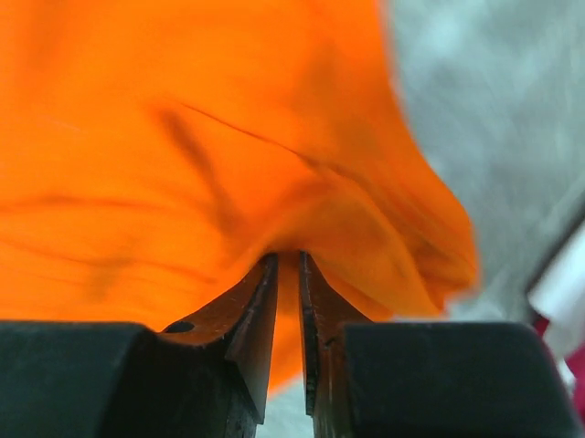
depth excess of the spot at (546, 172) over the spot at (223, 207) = 3.0 centimetres
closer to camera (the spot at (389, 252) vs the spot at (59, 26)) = the spot at (59, 26)
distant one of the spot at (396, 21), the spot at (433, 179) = the spot at (433, 179)
